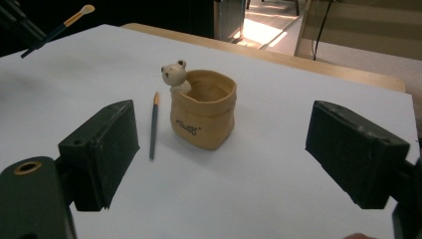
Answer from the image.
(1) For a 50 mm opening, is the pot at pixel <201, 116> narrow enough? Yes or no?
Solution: No
